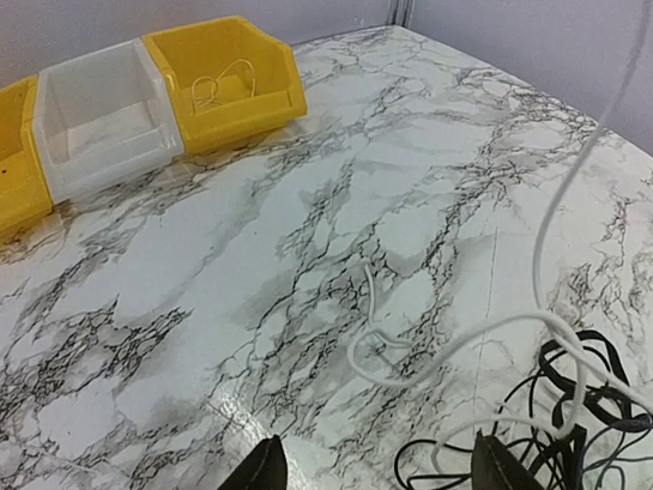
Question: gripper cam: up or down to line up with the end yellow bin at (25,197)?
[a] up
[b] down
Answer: [a] up

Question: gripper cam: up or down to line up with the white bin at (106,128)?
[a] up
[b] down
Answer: [a] up

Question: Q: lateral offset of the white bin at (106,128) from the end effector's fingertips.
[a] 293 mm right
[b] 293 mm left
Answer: [b] 293 mm left

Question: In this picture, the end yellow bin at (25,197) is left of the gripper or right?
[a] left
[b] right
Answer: [a] left

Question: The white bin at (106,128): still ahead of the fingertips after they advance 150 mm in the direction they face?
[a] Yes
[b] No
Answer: [a] Yes

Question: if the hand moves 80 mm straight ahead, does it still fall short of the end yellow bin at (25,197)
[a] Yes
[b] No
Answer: [a] Yes

